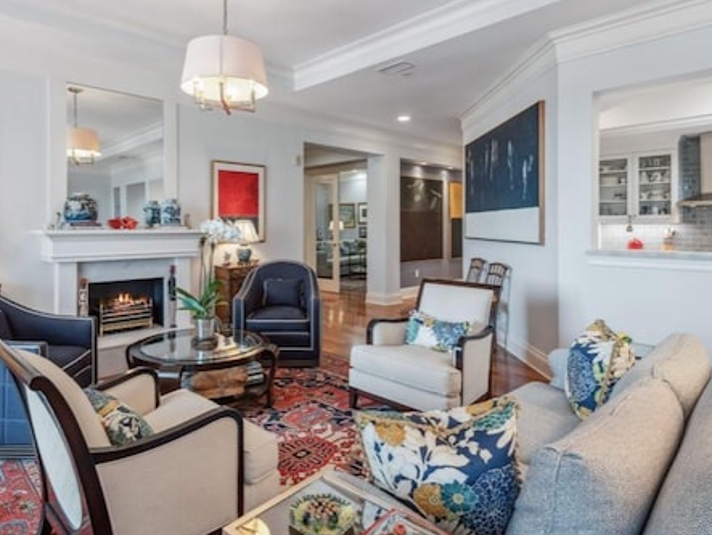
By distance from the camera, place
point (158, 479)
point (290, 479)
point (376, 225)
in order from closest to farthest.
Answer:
point (158, 479) < point (290, 479) < point (376, 225)

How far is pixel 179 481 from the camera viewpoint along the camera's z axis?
1.59 m

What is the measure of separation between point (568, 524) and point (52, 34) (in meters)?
4.35

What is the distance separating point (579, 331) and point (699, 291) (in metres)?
0.81

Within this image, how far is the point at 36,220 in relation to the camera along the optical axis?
12.2 feet

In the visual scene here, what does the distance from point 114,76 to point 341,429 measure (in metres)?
3.72

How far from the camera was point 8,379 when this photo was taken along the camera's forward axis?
92.9 inches

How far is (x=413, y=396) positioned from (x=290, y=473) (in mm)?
852

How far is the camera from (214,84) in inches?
114

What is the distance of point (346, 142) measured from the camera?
658cm

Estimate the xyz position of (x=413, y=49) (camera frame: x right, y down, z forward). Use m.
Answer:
(0.48, -1.85, 3.79)

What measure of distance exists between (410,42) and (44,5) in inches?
114

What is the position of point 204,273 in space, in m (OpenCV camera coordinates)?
(-1.65, 0.06, 4.89)

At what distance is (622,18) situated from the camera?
3268 millimetres

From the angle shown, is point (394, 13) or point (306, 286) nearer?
point (394, 13)

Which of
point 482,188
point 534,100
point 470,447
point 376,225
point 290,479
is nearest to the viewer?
point 470,447

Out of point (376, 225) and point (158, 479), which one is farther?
point (376, 225)

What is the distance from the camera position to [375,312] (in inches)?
273

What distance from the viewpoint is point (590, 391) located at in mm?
2127

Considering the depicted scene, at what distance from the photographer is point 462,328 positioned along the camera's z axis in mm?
3087

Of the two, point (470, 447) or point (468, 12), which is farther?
point (468, 12)

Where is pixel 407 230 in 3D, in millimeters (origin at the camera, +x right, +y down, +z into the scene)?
(866, -685, 8230)

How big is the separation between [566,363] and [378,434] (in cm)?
156
